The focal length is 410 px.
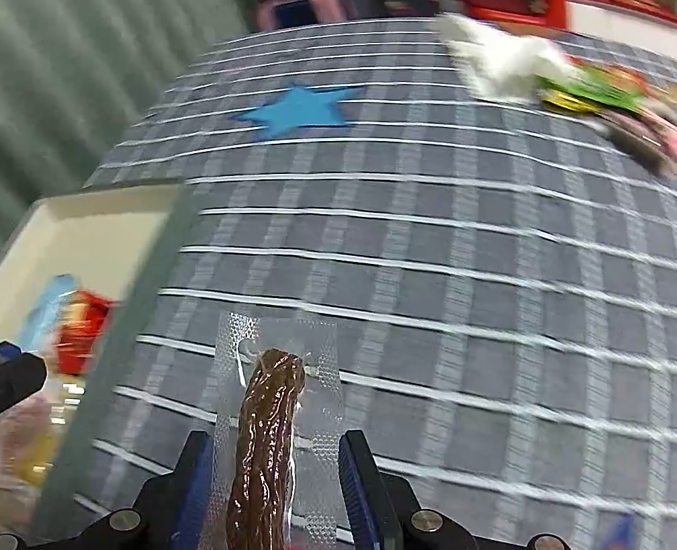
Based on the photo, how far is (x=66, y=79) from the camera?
2.033 ft

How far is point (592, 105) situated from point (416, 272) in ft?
0.874

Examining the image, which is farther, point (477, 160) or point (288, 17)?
point (288, 17)

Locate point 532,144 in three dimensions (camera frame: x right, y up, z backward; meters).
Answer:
(0.153, 0.106, -0.290)

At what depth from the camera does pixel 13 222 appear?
54.5cm

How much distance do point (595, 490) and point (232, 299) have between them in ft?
0.753

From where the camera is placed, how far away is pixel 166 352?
0.236 m

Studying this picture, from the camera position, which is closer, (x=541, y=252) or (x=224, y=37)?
(x=541, y=252)

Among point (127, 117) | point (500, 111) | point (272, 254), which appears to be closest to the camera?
point (272, 254)

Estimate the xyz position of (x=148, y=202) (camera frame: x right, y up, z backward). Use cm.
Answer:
(-15.8, 6.6, -32.3)

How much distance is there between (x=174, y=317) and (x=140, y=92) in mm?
829

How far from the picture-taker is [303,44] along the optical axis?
48.7 cm

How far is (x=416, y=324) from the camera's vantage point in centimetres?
21.6

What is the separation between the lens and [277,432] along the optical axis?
0.119 metres

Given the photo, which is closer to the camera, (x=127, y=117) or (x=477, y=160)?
(x=477, y=160)

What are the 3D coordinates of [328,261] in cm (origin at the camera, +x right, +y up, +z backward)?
(-0.6, 0.8, -25.4)

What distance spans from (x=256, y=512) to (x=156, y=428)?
0.430 ft

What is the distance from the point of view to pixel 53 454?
185 mm

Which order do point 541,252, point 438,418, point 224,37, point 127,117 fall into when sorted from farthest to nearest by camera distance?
point 224,37
point 127,117
point 541,252
point 438,418

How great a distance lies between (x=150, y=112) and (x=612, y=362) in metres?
0.533

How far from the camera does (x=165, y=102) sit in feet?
1.540

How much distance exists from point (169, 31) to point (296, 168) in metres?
0.938

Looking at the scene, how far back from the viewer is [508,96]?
33.7 cm
